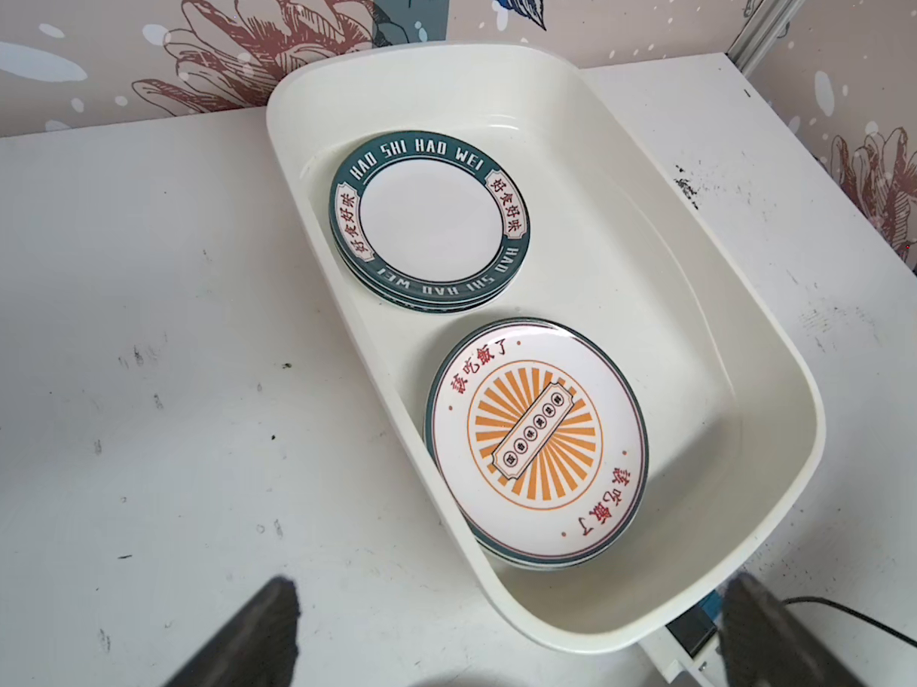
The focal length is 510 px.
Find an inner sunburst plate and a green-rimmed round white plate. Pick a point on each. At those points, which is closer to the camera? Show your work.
Inner sunburst plate: pixel (534, 416), depth ≈ 41.2 cm
Green-rimmed round white plate: pixel (429, 206), depth ≈ 47.5 cm
Depths: 41.2 < 47.5
Answer: inner sunburst plate
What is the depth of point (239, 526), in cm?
33.0
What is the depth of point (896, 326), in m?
0.633
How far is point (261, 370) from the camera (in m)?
0.381
